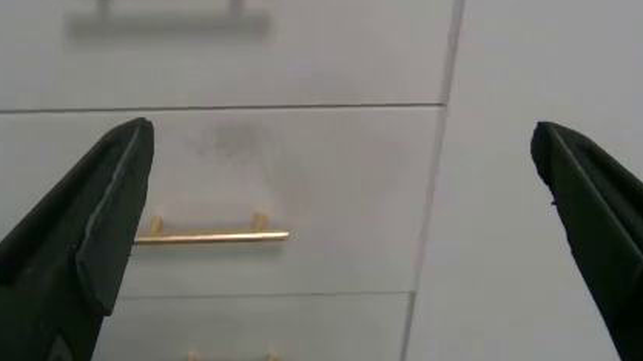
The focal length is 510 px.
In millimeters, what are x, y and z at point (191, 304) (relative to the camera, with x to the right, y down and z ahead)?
(-140, 133, 548)

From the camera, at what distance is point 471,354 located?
0.644 meters

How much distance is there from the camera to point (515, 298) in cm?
58.0

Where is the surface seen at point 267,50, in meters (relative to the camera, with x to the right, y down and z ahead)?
(-0.041, -0.098, 0.372)

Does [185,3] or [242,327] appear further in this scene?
[242,327]

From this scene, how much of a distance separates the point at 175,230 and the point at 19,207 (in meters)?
0.140

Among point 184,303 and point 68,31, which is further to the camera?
point 184,303

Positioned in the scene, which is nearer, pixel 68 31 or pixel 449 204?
pixel 68 31

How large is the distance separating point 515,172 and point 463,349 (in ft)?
0.909

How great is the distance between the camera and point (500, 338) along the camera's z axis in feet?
2.060

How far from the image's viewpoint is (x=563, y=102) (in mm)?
422

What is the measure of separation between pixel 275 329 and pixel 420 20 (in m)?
0.383

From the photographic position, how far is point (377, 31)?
369 millimetres

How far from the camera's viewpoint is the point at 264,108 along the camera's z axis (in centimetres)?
40.4

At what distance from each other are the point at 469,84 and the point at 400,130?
0.067m

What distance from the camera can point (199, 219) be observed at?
470mm

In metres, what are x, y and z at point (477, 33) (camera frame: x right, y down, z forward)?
(0.118, -0.112, 0.377)

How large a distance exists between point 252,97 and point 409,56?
0.417 feet

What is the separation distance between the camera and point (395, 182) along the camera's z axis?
461 millimetres

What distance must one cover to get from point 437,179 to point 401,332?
0.229 metres

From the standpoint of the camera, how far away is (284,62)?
0.379m
